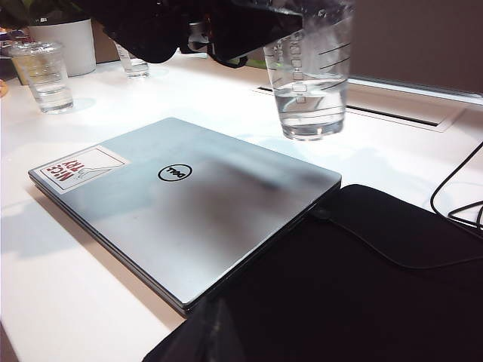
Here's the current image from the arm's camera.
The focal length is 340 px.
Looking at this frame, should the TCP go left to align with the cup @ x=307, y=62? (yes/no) no
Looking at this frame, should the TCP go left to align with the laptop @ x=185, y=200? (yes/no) yes
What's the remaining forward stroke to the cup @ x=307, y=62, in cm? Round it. 25 centimetres
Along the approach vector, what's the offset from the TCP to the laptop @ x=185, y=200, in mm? 231 millimetres
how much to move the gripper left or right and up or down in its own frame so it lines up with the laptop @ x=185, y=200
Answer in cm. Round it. left 6 centimetres and down 12 centimetres
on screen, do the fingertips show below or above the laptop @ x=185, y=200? below
